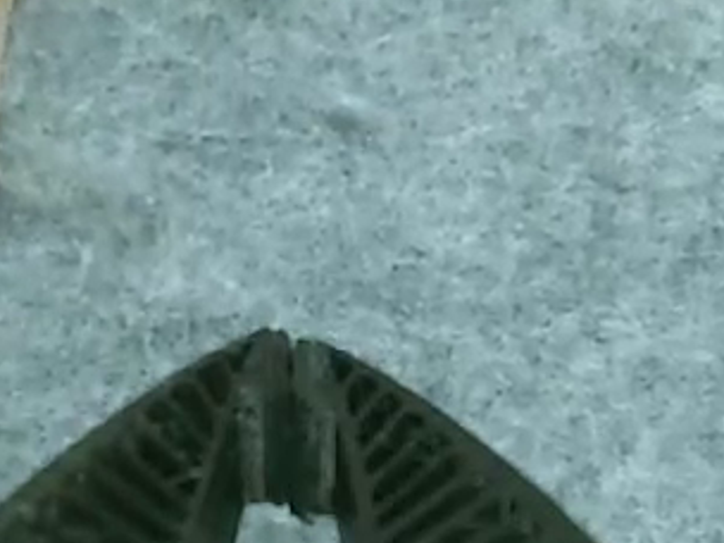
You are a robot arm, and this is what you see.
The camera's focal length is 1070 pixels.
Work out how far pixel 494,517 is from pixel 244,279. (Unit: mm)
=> 66 mm.
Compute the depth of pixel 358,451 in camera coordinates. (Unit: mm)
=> 109 mm.
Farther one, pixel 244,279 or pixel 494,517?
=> Pixel 244,279.
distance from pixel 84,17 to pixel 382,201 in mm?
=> 49 mm.
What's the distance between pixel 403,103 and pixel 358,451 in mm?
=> 58 mm.
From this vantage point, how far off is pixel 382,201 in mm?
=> 152 mm.
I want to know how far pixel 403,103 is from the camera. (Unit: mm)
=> 149 mm.
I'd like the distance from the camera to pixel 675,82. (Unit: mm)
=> 149 mm.
